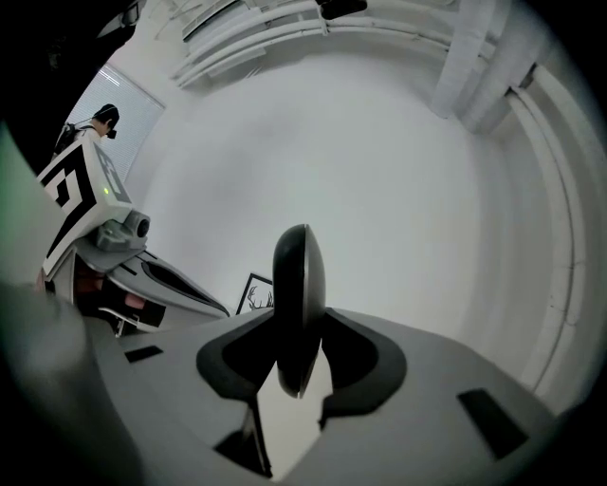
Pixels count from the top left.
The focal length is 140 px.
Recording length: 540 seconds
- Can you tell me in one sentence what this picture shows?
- A fisheye view from a gripper holding a dark, rounded object in a pale room, with another device bearing a black-and-white marker and a person off to the left.
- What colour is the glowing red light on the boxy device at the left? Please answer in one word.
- Green
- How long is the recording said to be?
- 540 seconds
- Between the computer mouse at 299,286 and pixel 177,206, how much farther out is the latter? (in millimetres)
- 737 mm
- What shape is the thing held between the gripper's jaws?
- A slim, elongated oval
